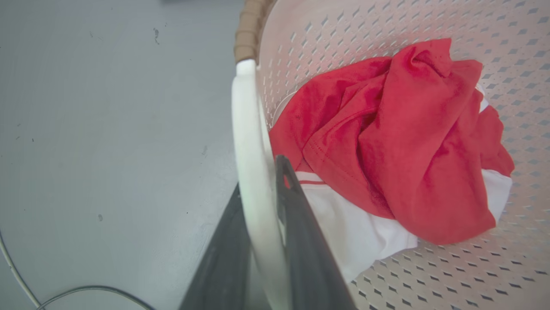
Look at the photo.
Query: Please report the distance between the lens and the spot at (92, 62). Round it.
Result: 47cm
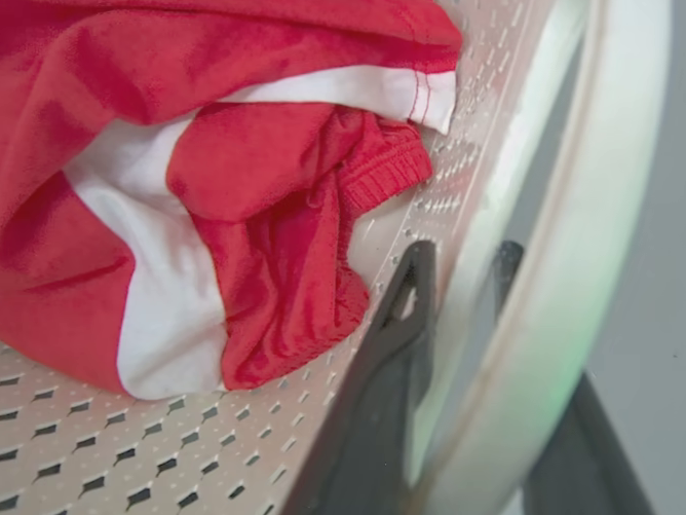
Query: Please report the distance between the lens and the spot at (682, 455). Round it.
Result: 40cm
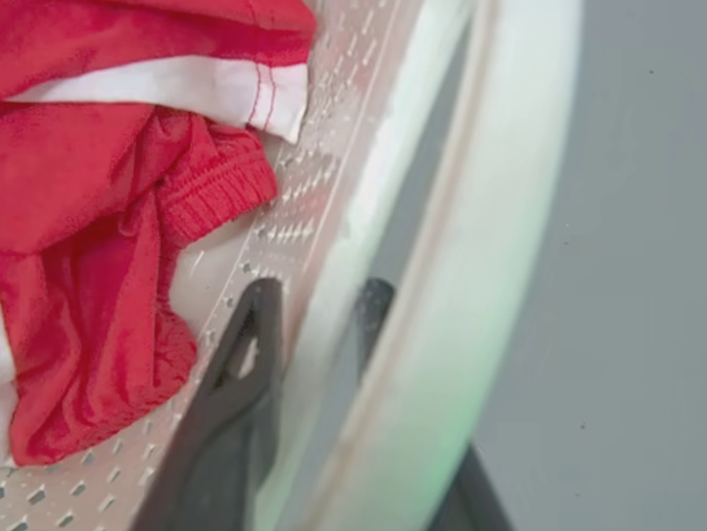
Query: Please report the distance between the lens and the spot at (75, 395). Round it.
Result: 18cm
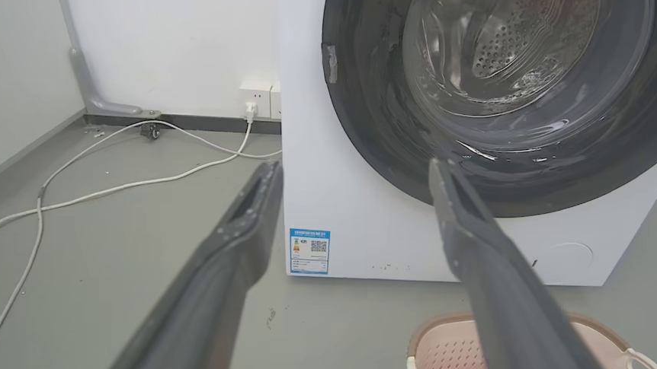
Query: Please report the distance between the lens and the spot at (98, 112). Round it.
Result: 126cm
